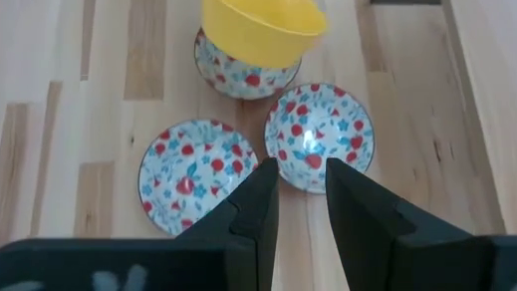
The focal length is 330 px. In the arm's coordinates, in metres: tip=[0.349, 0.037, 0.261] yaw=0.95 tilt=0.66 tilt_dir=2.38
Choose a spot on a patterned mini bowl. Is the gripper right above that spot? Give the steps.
Patterned mini bowl: pixel (200, 157)
Going straight down, the gripper lands at: (254, 200)
Offset right in the image ≈ -0.063 m
Offset up in the image ≈ 0.045 m
Image right, in the arm's axes = (cos(yaw), sin(yaw)) = (cos(0.95), sin(0.95)) = (0.582, 0.813)
Image up, in the arm's axes = (-sin(yaw), cos(yaw)) = (-0.813, 0.582)
Move = offset right × image right + offset up × image up = -0.063 × (0.582, 0.813) + 0.045 × (-0.813, 0.582) = (-0.073, -0.025) m
Target = tip + move = (0.349, 0.037) + (-0.073, -0.025) = (0.276, 0.012) m
Distance to move = √((-0.073)² + (-0.025)²) = 0.077 m
Lined up (within 0.02 m)? 0.077 ≥ 0.02, so no
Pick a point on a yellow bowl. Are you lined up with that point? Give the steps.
Yellow bowl: pixel (262, 33)
Going straight down, the gripper lands at: (254, 200)
Offset right in the image ≈ -0.007 m, ignoring height (the point only appears right of the landing spot because of the viewpoint)
Offset up in the image ≈ 0.115 m
Image right, in the arm's axes = (cos(yaw), sin(yaw)) = (cos(0.95), sin(0.95)) = (0.582, 0.813)
Image up, in the arm's axes = (-sin(yaw), cos(yaw)) = (-0.813, 0.582)
Move = offset right × image right + offset up × image up = -0.007 × (0.582, 0.813) + 0.115 × (-0.813, 0.582) = (-0.098, 0.061) m
Target = tip + move = (0.349, 0.037) + (-0.098, 0.061) = (0.251, 0.098) m
Distance to move = √((-0.098)² + 0.061²) = 0.115 m
Lined up (within 0.02 m)? 0.115 ≥ 0.02, so no
